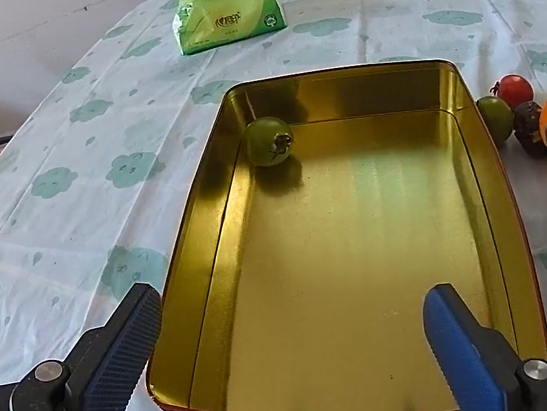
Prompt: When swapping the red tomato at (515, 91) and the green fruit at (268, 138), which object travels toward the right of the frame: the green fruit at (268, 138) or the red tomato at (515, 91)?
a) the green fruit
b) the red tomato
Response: a) the green fruit

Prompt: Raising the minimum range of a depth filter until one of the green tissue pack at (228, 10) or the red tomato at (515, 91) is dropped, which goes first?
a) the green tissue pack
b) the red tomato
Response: b) the red tomato

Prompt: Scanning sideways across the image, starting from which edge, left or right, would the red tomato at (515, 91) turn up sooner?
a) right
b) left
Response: a) right

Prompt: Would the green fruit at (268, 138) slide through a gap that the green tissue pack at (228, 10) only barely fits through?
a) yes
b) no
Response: a) yes

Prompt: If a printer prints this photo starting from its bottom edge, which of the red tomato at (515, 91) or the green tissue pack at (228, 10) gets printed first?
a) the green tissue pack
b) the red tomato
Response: b) the red tomato

